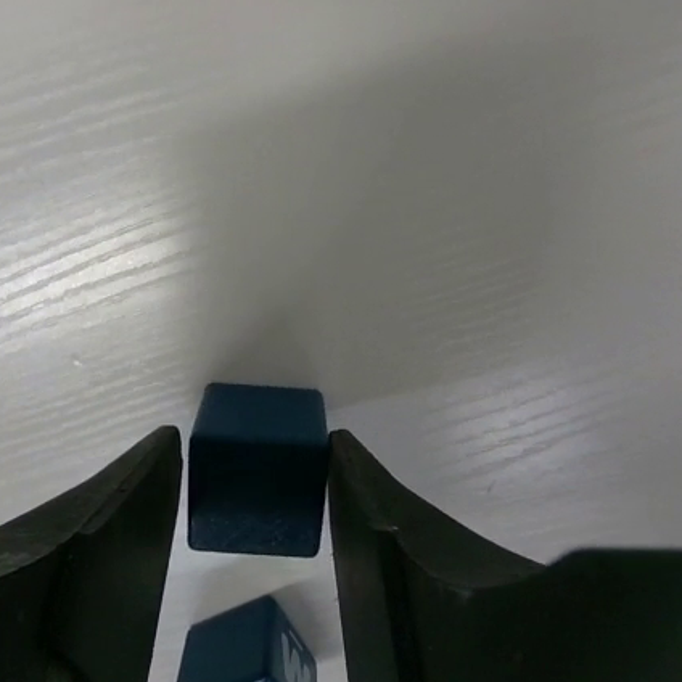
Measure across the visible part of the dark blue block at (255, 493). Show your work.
Physical size ≈ 3.9 cm
Endpoints: (252, 552), (263, 387)
Size in the image = sqrt((263 - 252)^2 + (552 - 387)^2) = 165 px
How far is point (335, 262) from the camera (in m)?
0.147
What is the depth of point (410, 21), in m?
0.128
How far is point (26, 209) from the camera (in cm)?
14.4
